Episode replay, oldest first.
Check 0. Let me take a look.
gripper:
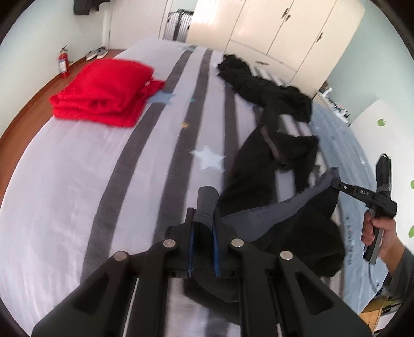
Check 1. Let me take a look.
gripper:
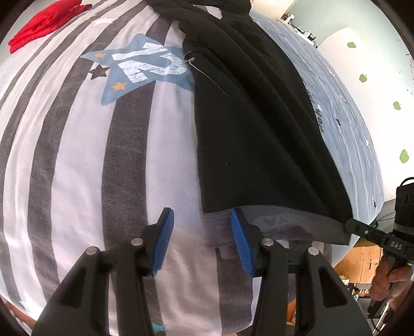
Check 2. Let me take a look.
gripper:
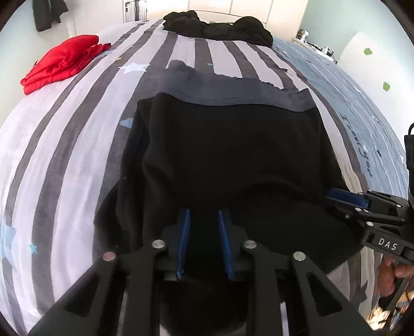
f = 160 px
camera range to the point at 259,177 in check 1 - 143 millimetres
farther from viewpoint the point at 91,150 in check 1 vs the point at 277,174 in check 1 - the point at 277,174 in check 1
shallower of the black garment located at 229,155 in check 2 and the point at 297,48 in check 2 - the black garment located at 229,155 in check 2
